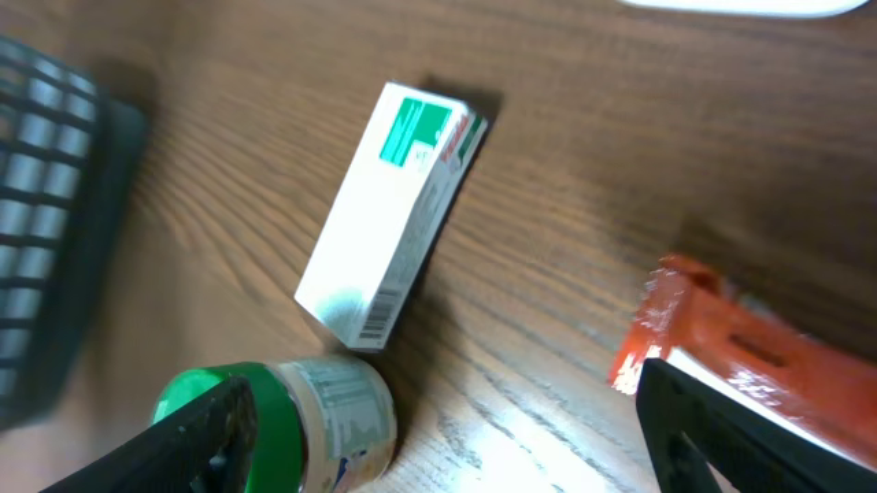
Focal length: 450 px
Splitting the image down the middle, would the left piece hold more or less of the green lid located at (276,470) than the right piece?
(A) more (B) less
A
After turning the picture upside down, would the green lid located at (276,470) end up nearer the bottom edge than the printed barcode located at (388,296)?
(A) yes (B) no
B
